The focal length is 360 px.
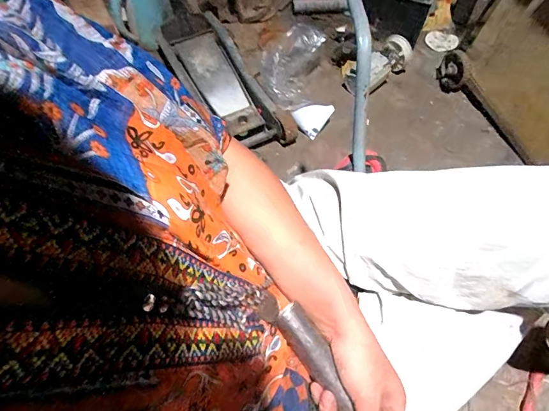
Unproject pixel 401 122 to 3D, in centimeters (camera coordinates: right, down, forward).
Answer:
(42.6, -28.0, 121.0)

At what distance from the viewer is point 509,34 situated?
100.6 centimetres

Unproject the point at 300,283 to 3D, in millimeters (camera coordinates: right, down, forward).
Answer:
(26, 76, 349)

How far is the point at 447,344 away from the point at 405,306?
0.189ft

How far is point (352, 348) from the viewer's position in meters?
0.322

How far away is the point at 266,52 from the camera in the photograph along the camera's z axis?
3.724 ft

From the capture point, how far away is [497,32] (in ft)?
3.394

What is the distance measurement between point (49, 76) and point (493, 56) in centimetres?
122.5

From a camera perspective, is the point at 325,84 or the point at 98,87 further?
the point at 325,84

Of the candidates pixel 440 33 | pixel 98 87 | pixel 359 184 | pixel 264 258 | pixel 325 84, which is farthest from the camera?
pixel 440 33

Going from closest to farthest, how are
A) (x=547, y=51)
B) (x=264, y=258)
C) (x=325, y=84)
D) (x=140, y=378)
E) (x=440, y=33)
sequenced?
(x=140, y=378) < (x=264, y=258) < (x=547, y=51) < (x=325, y=84) < (x=440, y=33)

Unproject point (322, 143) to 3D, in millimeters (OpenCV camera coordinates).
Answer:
(150, -191, 1119)

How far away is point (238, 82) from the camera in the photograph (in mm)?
1122

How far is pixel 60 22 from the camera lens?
0.763ft

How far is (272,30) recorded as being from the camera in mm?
1387

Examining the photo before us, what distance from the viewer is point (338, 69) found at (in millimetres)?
1280

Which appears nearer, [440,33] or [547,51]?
[547,51]

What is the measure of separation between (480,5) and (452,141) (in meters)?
0.622

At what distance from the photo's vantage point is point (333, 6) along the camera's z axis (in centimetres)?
136.5

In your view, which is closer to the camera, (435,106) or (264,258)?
(264,258)

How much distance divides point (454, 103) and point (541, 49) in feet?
0.872

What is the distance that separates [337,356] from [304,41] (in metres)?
1.030

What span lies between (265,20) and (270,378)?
4.473 feet
